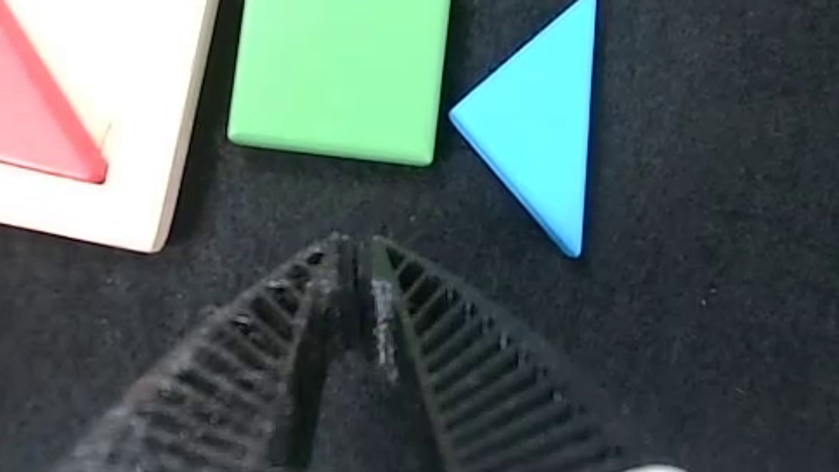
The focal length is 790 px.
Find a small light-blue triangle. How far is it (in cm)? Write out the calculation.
Pixel: (526, 117)
Endpoints: (449, 116), (588, 124)
Size in the image = √((588 − 449)² + (124 − 116)²) = 139 px
Real size ≈ 2.6 cm
Distance = focal length × real size ÷ size in the image = 790 × 2.6 ÷ 139 = 14.8 cm
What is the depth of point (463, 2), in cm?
15.3
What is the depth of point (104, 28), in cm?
14.6
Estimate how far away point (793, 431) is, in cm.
15.3
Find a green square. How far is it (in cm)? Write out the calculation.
Pixel: (345, 28)
Endpoints: (239, 40), (440, 67)
Size in the image = √((440 − 239)² + (67 − 40)²) = 203 px
Real size ≈ 3.6 cm
Distance = focal length × real size ÷ size in the image = 790 × 3.6 ÷ 203 = 14.0 cm
